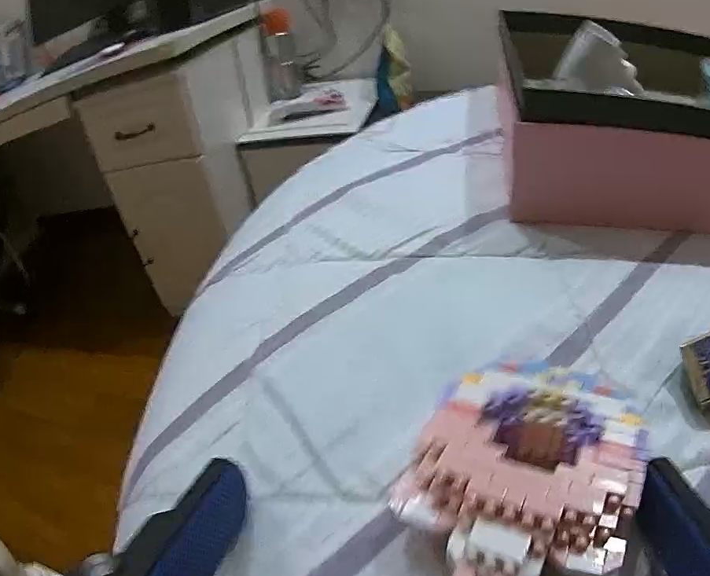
Prompt: camera to the spot at x=185, y=20 distance pls
A rough figure will do. Answer in a sentence.
Response: That's 0.94m.

Prompt: Is the spot at x=178, y=266 more in the foreground than the spot at x=237, y=397?
Response: no

Prompt: Estimate the true distance between the spot at x=237, y=397 and the spot at x=178, y=266. A rough figure will do. Tell me briefly.
Response: Just about 1.12m.

Prompt: what depth is the spot at x=189, y=357 at
A rough figure will do. Answer in a sentence.
Response: It's roughly 0.16m from the lens.

Prompt: What is the distance between the spot at x=189, y=357 and the spot at x=185, y=20, measured point to point? A rough figure will do. Tell me briefly.
Response: Roughly 1.07m in a straight line.

Prompt: Compute the depth difference, the spot at x=82, y=31 minus the spot at x=521, y=217. A rough figure will do. Answer in a sentence.
Response: It's 1.05m deeper.

Prompt: Give me the range from the camera to the spot at x=284, y=31. A rough figure will do. Tell me briefly.
Response: 1.13m, roughly.

